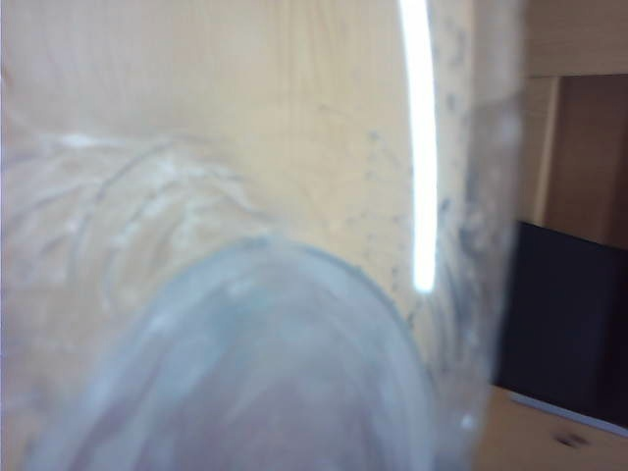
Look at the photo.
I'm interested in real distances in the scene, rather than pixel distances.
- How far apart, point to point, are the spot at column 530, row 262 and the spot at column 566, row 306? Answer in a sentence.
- The estimated distance from the spot at column 566, row 306 to the spot at column 530, row 262 is 4.8 in.
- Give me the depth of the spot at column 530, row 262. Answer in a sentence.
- The spot at column 530, row 262 appears at a camera distance of 40.8 in.
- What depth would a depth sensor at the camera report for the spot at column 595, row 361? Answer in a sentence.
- The spot at column 595, row 361 lies at roughly 39.5 in from the camera.
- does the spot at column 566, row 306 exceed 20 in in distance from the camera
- Yep
